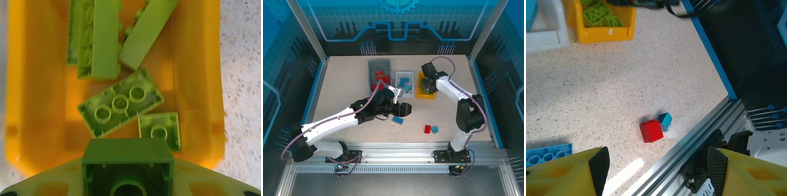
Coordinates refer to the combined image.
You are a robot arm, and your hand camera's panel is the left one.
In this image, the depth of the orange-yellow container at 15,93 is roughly 11.4 centimeters.
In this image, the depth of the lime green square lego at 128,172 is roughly 7.7 centimeters.
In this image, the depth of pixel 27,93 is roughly 12.1 centimeters.
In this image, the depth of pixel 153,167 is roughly 7.6 centimeters.
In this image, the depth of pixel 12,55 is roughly 11.4 centimeters.
